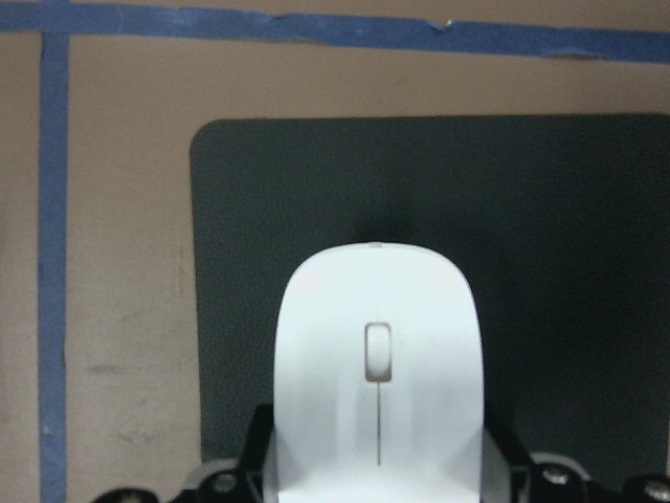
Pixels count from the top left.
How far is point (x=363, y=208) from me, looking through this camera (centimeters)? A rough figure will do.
16
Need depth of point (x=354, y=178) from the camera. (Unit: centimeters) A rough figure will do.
16
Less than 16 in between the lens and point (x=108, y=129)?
Yes.
